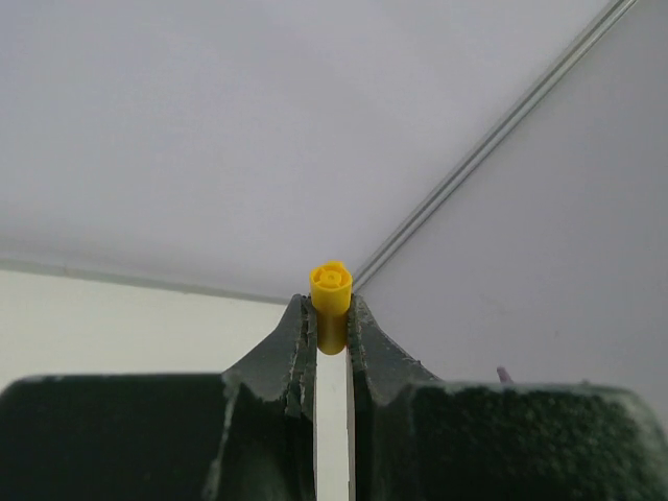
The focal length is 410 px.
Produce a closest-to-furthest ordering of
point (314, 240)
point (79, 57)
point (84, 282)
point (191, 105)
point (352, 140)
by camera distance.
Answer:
point (79, 57)
point (191, 105)
point (84, 282)
point (352, 140)
point (314, 240)

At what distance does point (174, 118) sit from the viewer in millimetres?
485

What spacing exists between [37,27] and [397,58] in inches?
17.10

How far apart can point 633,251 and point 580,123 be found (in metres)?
0.259

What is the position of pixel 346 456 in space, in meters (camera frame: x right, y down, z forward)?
(0.018, 0.308, 0.620)

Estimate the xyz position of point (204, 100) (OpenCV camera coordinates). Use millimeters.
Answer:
(-157, -185, 489)

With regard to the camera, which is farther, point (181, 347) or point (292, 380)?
point (181, 347)

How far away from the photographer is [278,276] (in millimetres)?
815

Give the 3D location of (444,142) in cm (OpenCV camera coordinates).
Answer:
(21.4, -21.9, 79.6)

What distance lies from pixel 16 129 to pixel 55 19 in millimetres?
119

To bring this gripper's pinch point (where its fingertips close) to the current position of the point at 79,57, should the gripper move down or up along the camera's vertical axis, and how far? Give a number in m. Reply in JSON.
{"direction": "up", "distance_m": 0.210}

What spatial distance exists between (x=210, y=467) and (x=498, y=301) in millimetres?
836

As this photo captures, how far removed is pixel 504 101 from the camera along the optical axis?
31.76 inches

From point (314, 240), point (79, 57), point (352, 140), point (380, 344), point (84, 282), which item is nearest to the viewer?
point (380, 344)

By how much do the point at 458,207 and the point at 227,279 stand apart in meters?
0.506

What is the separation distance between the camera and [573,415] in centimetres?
3.2

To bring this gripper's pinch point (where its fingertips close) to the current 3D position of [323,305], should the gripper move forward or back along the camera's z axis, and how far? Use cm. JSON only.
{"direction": "back", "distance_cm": 3.0}

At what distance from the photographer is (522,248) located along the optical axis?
790 millimetres

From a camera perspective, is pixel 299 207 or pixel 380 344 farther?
pixel 299 207

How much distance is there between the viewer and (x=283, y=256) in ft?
2.561

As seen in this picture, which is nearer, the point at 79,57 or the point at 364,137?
the point at 79,57

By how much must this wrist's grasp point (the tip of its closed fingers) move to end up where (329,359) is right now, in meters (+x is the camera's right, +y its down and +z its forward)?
(-0.010, 0.187, 0.650)

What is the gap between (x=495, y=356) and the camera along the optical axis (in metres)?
0.785

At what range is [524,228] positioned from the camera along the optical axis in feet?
2.606

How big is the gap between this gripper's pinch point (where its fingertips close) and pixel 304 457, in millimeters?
69

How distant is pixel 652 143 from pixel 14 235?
3.151ft

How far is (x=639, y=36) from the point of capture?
0.733 m
